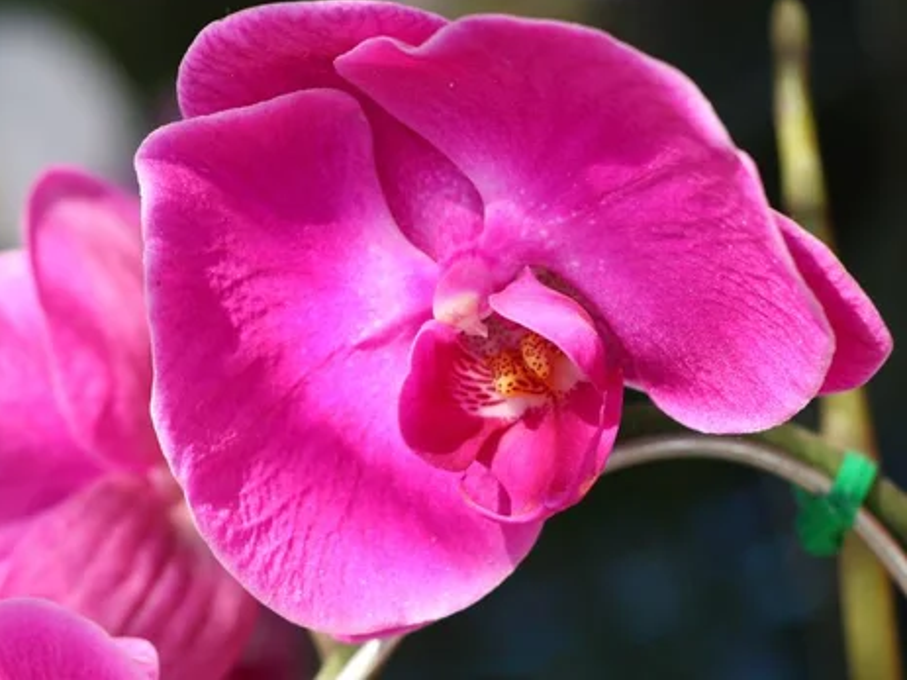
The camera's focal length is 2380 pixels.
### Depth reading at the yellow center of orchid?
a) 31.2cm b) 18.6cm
a) 31.2cm

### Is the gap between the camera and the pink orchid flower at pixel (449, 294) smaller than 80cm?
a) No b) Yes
b) Yes

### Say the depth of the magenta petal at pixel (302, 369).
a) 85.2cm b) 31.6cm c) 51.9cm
b) 31.6cm

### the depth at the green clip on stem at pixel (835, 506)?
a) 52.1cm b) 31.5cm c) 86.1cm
b) 31.5cm

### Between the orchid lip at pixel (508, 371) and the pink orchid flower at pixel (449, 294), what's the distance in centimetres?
1.3cm

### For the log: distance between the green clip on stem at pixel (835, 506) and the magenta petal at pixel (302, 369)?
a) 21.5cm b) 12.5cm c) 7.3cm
c) 7.3cm

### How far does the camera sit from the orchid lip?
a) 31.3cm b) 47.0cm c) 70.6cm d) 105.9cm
a) 31.3cm

